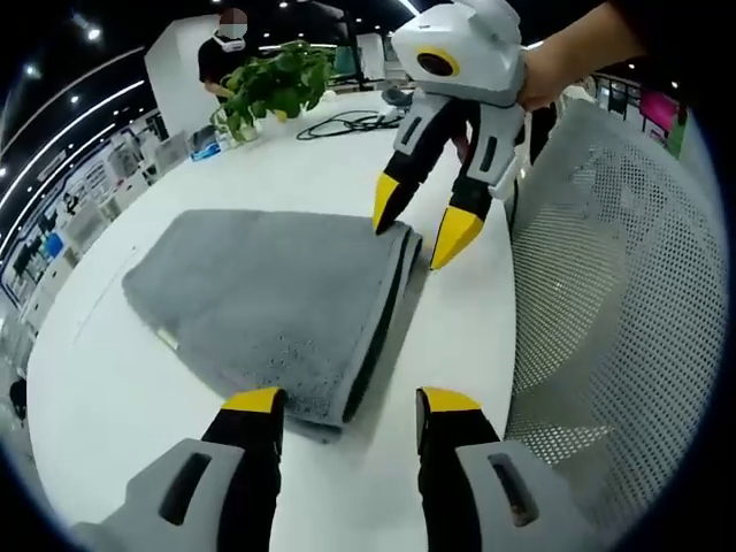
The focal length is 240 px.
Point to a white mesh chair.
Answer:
[611,288]

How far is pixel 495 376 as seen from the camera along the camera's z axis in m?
0.13

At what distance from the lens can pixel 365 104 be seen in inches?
33.60

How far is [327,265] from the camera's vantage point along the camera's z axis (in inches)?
7.57

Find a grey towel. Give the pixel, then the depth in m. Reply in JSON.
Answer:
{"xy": [263, 293], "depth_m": 0.186}

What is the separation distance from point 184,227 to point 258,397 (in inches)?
12.81

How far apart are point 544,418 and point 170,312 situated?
0.32m

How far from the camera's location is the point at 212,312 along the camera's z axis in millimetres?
182

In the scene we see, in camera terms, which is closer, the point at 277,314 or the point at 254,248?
the point at 277,314

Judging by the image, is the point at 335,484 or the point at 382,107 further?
the point at 382,107

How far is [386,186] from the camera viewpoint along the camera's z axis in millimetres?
183

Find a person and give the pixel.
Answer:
(230, 46)

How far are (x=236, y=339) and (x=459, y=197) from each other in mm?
184

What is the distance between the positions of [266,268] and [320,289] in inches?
2.48

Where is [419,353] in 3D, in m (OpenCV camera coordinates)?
(0.038, 0.048, 0.151)

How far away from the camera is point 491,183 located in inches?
5.05

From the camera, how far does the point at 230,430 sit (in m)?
0.07

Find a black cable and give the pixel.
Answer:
[345, 121]

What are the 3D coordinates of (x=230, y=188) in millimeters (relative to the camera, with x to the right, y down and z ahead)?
(-246, -173, 391)

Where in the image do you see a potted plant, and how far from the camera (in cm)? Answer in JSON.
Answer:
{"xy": [269, 98], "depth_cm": 47.8}

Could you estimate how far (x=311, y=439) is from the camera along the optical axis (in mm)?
121

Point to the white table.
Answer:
[104,403]

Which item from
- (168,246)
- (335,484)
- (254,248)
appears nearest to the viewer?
(335,484)
